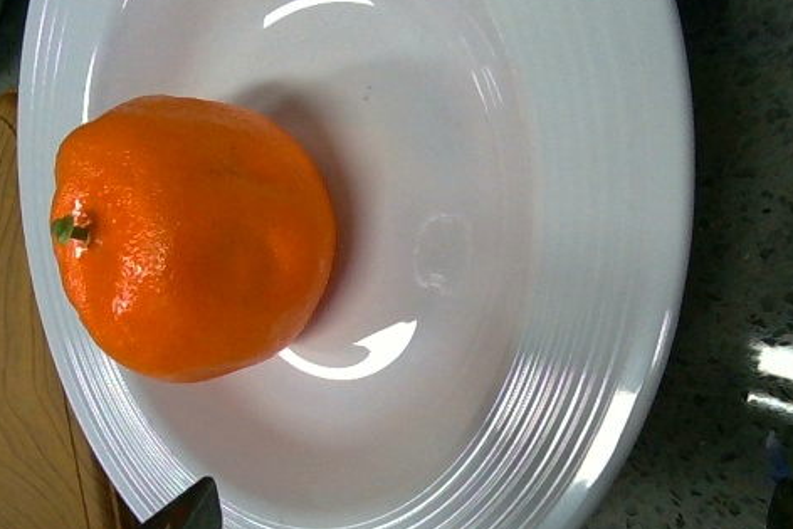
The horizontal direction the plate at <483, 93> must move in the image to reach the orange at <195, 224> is left.
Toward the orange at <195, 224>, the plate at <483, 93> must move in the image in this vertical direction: down.
